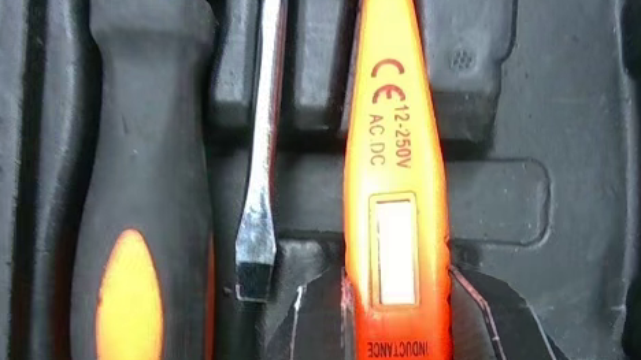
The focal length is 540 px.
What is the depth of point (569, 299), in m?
0.121
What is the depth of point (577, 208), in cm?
12.0
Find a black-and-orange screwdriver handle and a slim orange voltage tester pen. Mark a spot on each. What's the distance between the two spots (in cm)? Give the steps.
Black-and-orange screwdriver handle: at (141, 275), depth ≈ 9.5 cm
Slim orange voltage tester pen: at (392, 125), depth ≈ 9.5 cm
Gap across the image ≈ 5.2 cm
Depth gap = 9.5 - 9.5 = 0.0 cm
Straight-line distance = √(gap across the image² + depth gap²) = √(5.2² + 0.0²) = 5.2 cm
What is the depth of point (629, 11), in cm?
11.7
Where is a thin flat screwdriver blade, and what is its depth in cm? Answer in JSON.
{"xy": [258, 193], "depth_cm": 10.0}
